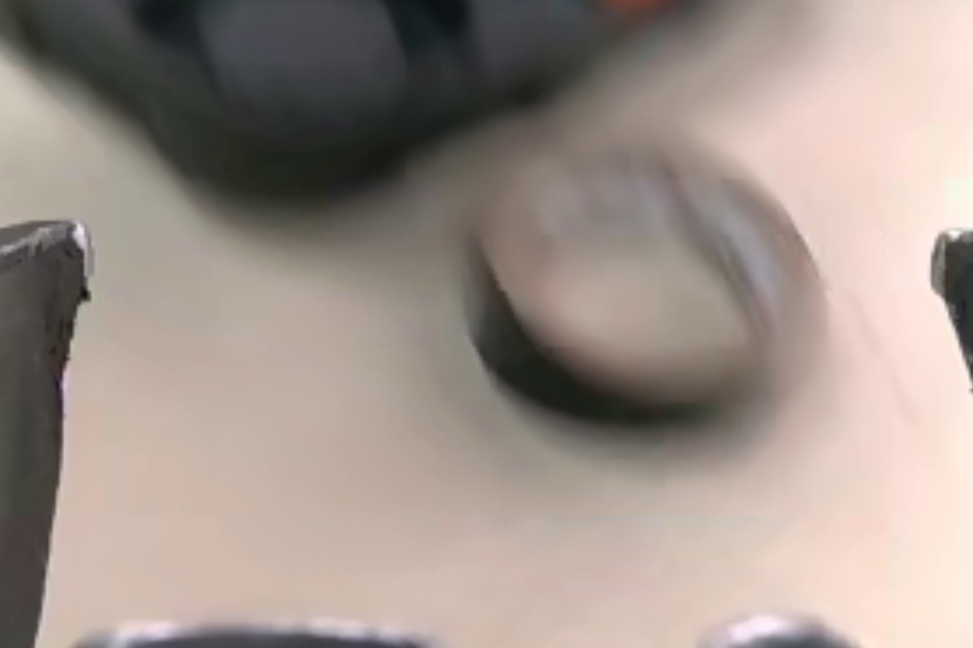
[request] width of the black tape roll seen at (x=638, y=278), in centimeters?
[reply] approx. 5.2 cm
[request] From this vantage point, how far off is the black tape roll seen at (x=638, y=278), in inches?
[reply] approx. 8.2 in
